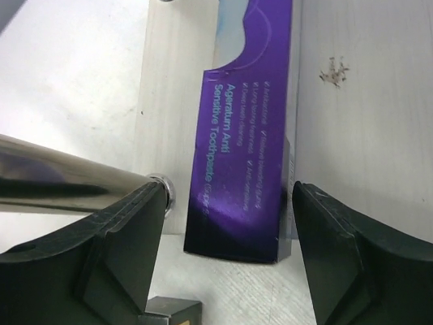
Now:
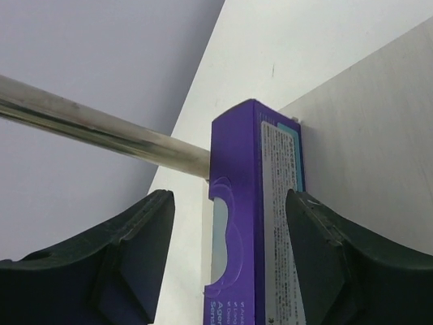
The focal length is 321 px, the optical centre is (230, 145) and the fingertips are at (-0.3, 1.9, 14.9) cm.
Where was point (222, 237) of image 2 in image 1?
[238, 22]
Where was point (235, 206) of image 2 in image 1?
out of view
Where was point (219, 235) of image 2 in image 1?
[231, 20]
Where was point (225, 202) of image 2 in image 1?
out of view
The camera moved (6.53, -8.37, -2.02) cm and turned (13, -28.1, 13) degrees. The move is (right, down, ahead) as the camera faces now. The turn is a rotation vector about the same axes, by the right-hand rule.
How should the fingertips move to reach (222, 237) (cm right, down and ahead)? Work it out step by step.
Same point in image 1: (238, 22)
Lens distortion: small
With the camera's turn undone = (238, 22) rotated by (-13, 28.1, -13) degrees = (381, 74)
Shift in y = 74 - 237 = -163 px
Pixels from centre = 74 - 145 = -71 px
Depth = (focal length * move down - pixels from centre * move ahead) / shift = (321 * (-8.37) - (-71) * (-2.02)) / (-163) = (-2686.77 - 143.42) / (-163) = -2830.19 / (-163) = 17.4 cm
Right of the camera = (x - centre x) * depth / focal length = (222 - 230) * 17.4 / 321 = -0.4 cm
Down from the camera = (y - centre y) * depth / focal length = (237 - 145) * 17.4 / 321 = 5.0 cm
From the fingertips = (right, down, depth) - fingertips = (-0.4, 5.0, 17.4) - (-0.3, 1.9, 14.9) = (-0.1, 3.1, 2.5) cm
Between the fingers? no
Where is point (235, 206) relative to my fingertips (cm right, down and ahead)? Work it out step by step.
Same point in image 1: out of view, so can't triangulate
Depth by eye ≈ 16.9 cm
Right of the camera = (x - centre x) * depth / focal length = (235 - 230) * 16.9 / 321 = 0.3 cm
Down from the camera = (y - centre y) * depth / focal length = (206 - 145) * 16.9 / 321 = 3.2 cm
From the fingertips = (right, down, depth) - fingertips = (0.3, 3.2, 16.9) - (-0.3, 1.9, 14.9) = (0.6, 1.3, 2.0) cm
Between the fingers? no
